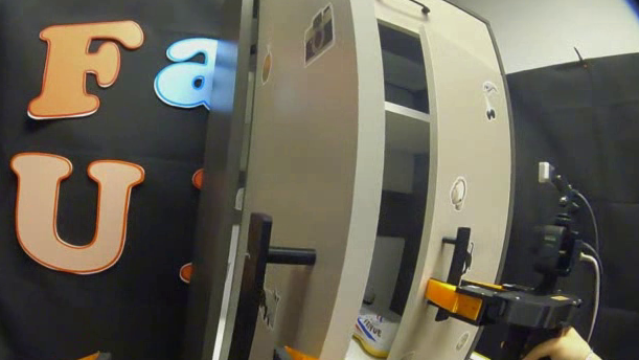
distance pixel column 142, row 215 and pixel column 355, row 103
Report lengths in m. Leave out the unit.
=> 0.637
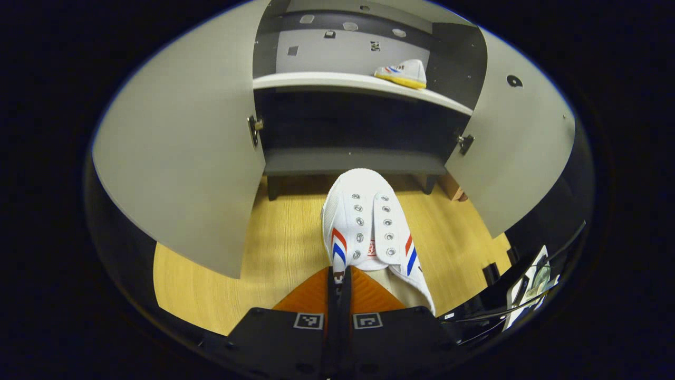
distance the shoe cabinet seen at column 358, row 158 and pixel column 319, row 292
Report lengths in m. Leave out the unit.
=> 0.305
